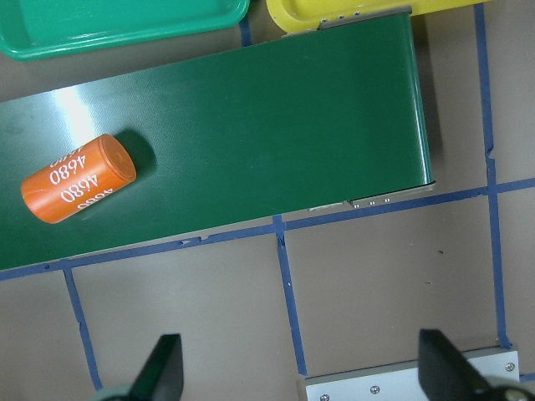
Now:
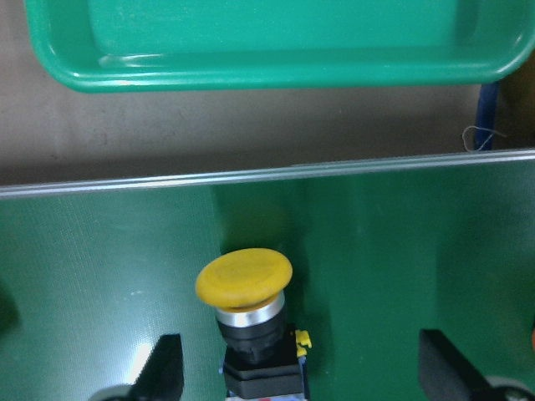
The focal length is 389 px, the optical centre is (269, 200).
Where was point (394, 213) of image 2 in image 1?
[171, 88]
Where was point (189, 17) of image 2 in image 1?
[76, 16]
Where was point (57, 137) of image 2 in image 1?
[13, 93]
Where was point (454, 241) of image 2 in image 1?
[203, 98]
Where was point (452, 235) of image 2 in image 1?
[201, 95]
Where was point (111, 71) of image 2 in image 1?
[35, 47]
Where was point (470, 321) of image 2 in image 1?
[221, 139]
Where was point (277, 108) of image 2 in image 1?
[132, 59]
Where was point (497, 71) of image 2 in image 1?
[231, 20]
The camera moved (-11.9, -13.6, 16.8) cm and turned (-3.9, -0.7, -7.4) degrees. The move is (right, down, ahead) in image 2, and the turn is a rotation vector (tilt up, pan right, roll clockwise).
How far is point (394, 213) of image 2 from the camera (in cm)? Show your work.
In image 1: (171, 88)
Lens distortion: small
Corrected for the turn = (171, 88) rotated by (3.9, 0.7, 7.4) degrees = (191, 47)
Disparity in x = 191 − 394 = -203 px
Pixels from centre = 191 − 269 = -78 px
Depth = (focal length × move right − pixels from centre × move ahead) ÷ disparity = (389 × (-11.9) − (-78) × 16.8) ÷ (-203) = (-4629.1 − (-1310.4)) ÷ (-203) = -3318.7 ÷ (-203) = 16.3 cm
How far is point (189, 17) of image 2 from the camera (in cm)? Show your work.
In image 1: (76, 16)
Lens distortion: small
Corrected for the turn = (76, 16) rotated by (3.9, 0.7, 7.4) degrees = (103, -40)
Disparity in x = 103 − 189 = -86 px
Pixels from centre = 103 − 269 = -166 px
Depth = (focal length × move right − pixels from centre × move ahead) ÷ disparity = (389 × (-11.9) − (-166) × 16.8) ÷ (-86) = (-4629.1 − (-2788.8)) ÷ (-86) = -1840.3 ÷ (-86) = 21.4 cm
